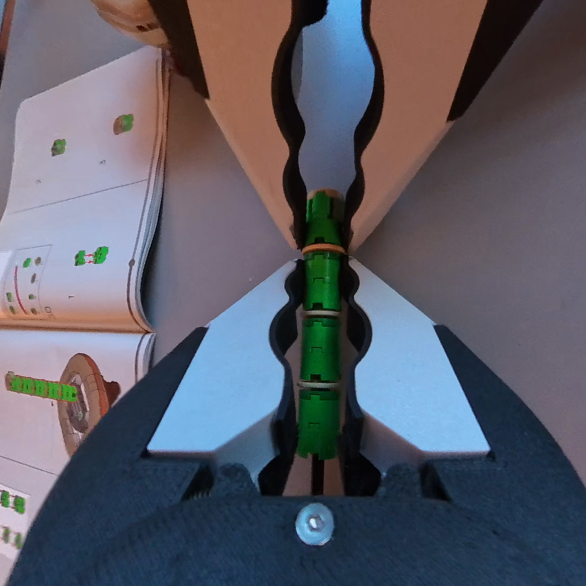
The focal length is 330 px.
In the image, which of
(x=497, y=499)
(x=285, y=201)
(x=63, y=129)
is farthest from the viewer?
(x=63, y=129)

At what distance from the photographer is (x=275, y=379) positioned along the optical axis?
0.262 feet

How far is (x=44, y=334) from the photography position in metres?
0.259

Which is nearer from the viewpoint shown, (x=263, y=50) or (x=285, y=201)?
(x=263, y=50)

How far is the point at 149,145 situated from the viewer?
0.226m

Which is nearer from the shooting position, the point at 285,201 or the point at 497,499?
the point at 497,499

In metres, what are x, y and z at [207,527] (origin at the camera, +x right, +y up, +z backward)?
(-0.012, -0.035, -0.051)

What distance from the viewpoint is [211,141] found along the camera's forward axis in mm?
202

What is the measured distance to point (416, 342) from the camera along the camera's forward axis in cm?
8.6

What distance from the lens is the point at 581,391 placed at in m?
0.106

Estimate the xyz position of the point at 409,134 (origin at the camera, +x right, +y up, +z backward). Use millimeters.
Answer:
(33, 44, -90)

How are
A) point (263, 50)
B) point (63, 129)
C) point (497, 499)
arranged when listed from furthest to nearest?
point (63, 129)
point (263, 50)
point (497, 499)

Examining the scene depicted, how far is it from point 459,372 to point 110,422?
0.078 meters

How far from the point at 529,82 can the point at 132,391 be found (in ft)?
0.563

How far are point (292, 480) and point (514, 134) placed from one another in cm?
17.8

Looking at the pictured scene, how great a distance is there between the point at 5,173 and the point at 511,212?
0.390m

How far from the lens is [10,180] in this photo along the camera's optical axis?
31.1cm

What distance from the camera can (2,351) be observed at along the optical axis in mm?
279

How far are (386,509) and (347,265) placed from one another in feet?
0.281

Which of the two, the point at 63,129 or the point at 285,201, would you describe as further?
the point at 63,129

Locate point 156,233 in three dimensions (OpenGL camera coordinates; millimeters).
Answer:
(-82, 37, -219)

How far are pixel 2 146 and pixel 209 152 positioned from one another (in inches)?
9.57

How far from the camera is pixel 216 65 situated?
87mm
